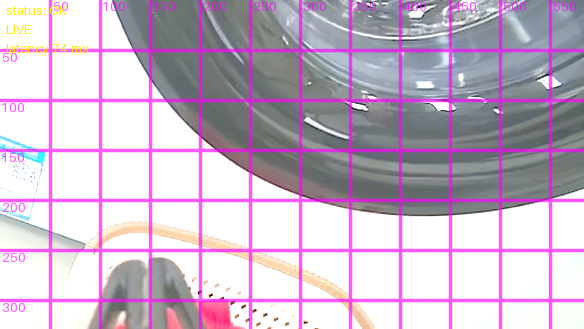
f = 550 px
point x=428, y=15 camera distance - 51.0 centimetres
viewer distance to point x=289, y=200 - 58.9 centimetres
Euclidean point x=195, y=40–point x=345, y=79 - 13.2 centimetres
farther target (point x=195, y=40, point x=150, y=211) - point x=150, y=211
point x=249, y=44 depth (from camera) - 47.2 centimetres
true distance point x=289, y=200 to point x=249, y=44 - 18.2 centimetres
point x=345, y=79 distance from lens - 50.5 centimetres
